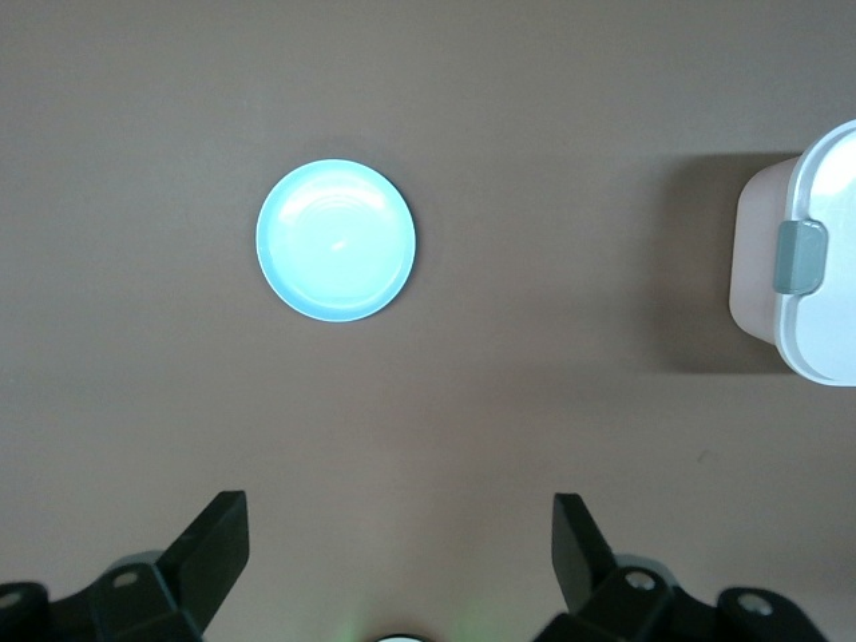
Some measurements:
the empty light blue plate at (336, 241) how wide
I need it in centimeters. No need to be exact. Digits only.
19
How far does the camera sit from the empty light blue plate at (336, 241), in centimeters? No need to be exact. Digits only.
61
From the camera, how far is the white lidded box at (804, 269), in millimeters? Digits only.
453
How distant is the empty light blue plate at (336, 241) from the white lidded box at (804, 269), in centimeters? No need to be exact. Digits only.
47
